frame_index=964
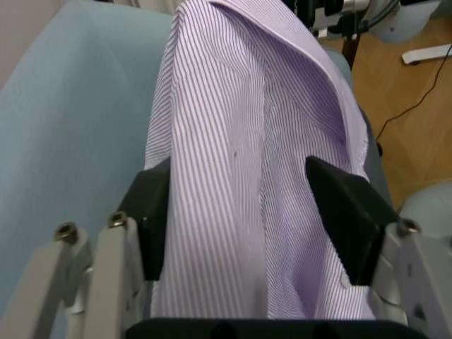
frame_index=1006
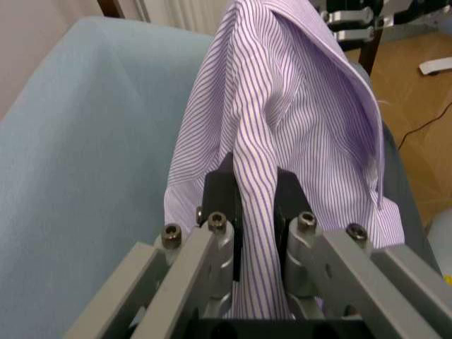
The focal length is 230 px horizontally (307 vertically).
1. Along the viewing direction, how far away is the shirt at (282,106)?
15.8 centimeters
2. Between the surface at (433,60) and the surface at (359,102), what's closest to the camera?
the surface at (359,102)
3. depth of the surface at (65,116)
42.6 centimeters
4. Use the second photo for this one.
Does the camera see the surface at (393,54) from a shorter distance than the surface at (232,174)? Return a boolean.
false
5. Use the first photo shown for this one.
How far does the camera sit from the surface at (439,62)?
115.3 centimeters
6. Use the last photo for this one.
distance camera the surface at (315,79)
16.3 centimeters
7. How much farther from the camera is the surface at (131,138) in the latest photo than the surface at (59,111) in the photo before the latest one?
11.8 centimeters
